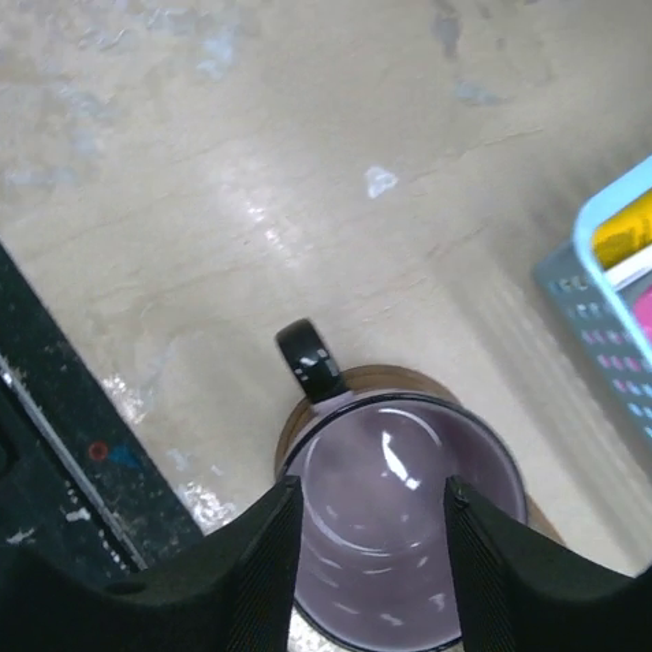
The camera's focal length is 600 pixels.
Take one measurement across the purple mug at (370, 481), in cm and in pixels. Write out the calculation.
Real span ~ 8.2 cm
Edges: (299, 610), (420, 394)
Span in the image = sqrt((420 - 299)**2 + (610 - 394)**2) = 248 px
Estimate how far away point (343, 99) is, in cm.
31.6
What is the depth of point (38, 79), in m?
0.303
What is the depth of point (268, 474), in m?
0.308
